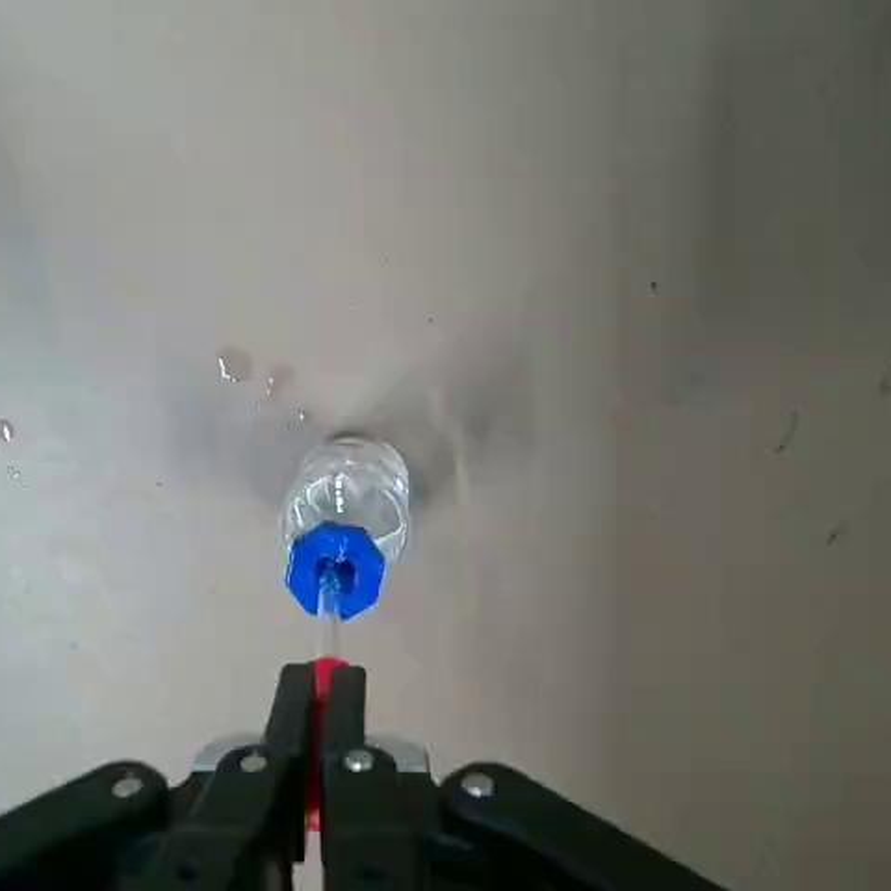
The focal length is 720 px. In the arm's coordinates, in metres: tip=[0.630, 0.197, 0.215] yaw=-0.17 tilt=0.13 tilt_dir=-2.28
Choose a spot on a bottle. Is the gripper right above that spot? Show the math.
Bottle: at (346, 511)
Spot straight below the gripper: (363, 533)
Gap right in the picture ≈ -0.008 m
Gap up in the picture ≈ 0.002 m
Picture right, in the arm's axes = (cos(yaw), sin(yaw)) = (cos(-0.17), sin(-0.17)) = (0.986, -0.169)
Picture up, in the arm's axes = (-sin(yaw), cos(yaw)) = (0.169, 0.986)
Move = gap right · picture right + gap up · picture up = -0.008 · (0.986, -0.169) + 0.002 · (0.169, 0.986) = (-0.008, 0.003) m
Goal = tip + move = (0.630, 0.197) + (-0.008, 0.003) = (0.622, 0.200) m
Length of the move = √((-0.008)² + 0.003²) = 0.009 m
Lined up (within 0.02 m)? 0.009 < 0.02, so yes
